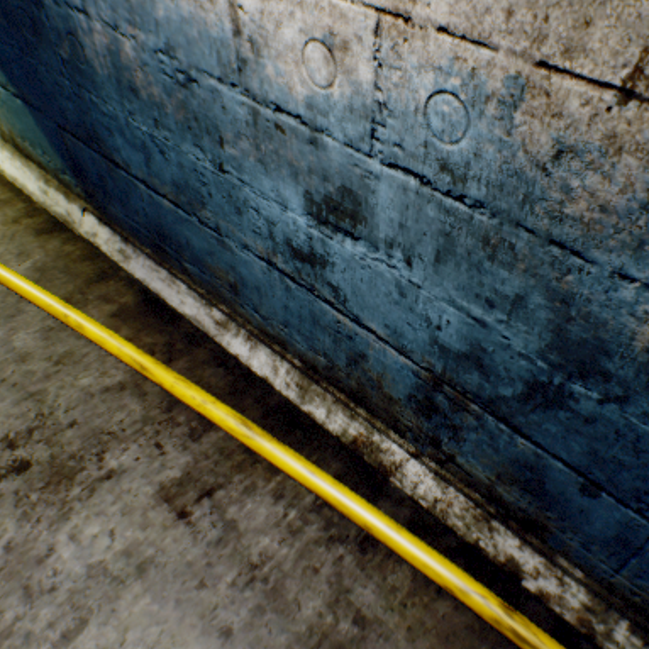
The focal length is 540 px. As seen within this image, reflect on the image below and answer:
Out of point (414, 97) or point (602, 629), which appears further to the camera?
point (602, 629)

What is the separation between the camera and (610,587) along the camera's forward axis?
62.8 inches

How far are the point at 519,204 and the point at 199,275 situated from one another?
174cm

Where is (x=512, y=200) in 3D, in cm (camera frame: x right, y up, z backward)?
(40, 26, -108)

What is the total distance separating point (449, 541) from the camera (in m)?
1.92

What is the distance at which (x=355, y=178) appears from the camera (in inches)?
55.1

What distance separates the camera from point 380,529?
191cm

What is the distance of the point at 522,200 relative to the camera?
1.06m

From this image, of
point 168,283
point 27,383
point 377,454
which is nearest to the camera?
point 377,454

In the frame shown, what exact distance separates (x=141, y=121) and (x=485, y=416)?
162 cm

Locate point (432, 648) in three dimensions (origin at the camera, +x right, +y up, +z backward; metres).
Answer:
(0.35, -0.99, -1.72)

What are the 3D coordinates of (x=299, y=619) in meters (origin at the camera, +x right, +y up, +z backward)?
(-0.06, -0.92, -1.80)

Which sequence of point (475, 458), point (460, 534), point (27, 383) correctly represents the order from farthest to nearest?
point (27, 383), point (460, 534), point (475, 458)

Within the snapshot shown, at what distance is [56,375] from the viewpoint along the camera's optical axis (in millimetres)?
2504

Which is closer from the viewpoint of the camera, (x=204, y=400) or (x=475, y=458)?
(x=475, y=458)

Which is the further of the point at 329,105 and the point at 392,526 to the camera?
the point at 392,526

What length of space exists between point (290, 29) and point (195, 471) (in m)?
1.58

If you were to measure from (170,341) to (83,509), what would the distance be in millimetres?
774

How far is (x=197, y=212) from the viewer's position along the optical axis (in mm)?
2178

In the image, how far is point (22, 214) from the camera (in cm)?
328

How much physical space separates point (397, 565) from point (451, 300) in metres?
1.01

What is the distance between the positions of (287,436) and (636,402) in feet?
4.62

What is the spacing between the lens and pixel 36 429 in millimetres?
2328
